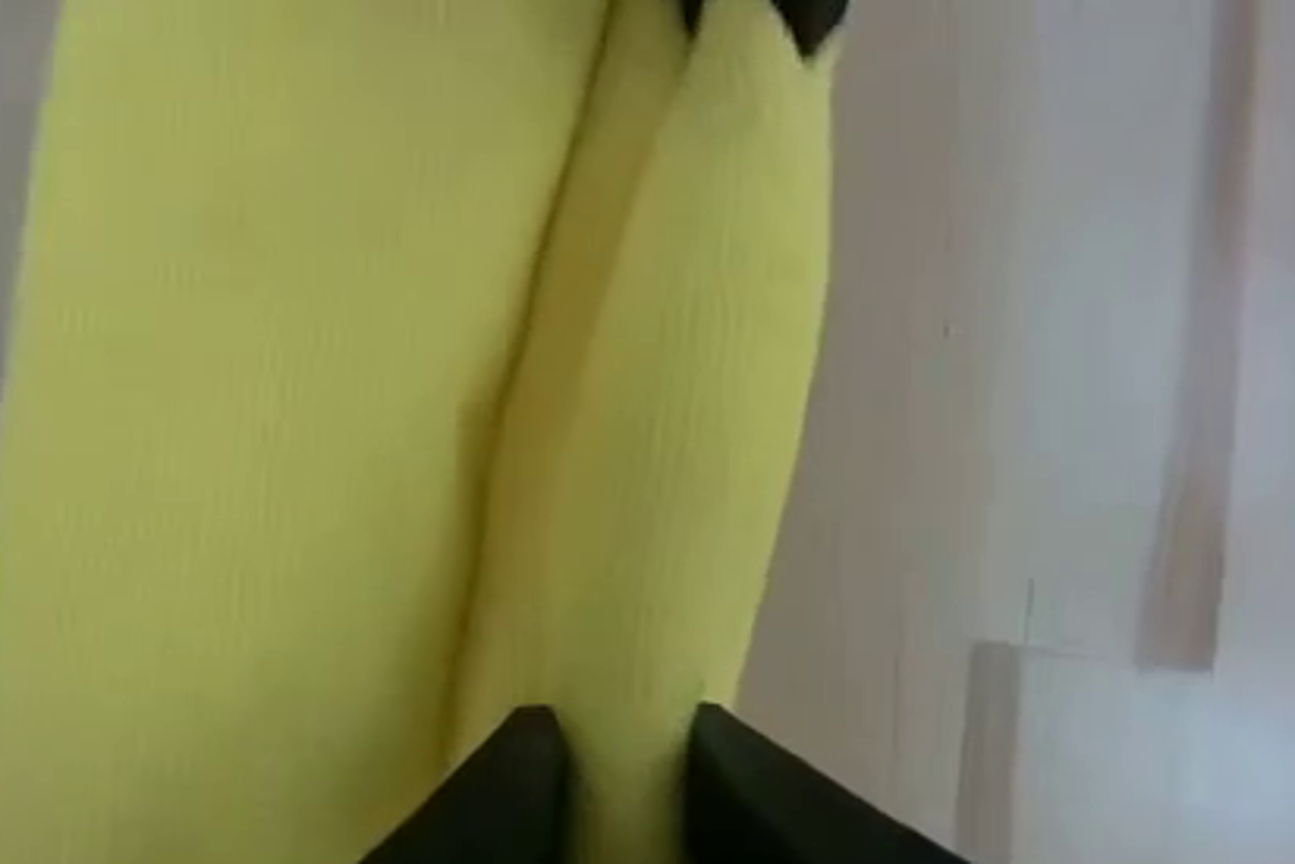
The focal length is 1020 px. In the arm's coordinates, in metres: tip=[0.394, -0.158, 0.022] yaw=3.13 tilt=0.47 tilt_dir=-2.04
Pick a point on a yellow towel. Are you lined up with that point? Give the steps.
Yellow towel: at (425, 234)
Going straight down, the gripper lands at: (609, 753)
Gap right in the image ≈ -0.019 m
Gap up in the image ≈ 0.061 m
Image right, in the arm's axes = (cos(yaw), sin(yaw)) = (cos(3.13), sin(3.13)) = (-1.000, 0.012)
Image up, in the arm's axes = (-sin(yaw), cos(yaw)) = (-0.012, -1.000)
Move = gap right × image right + gap up × image up = -0.019 × (-1.000, 0.012) + 0.061 × (-0.012, -1.000) = (0.018, -0.061) m
Target = tip + move = (0.394, -0.158) + (0.018, -0.061) = (0.412, -0.219) m
Length of the move = √(0.018² + (-0.061)²) = 0.064 m
Lined up (within 0.02 m)? 0.064 ≥ 0.02, so no
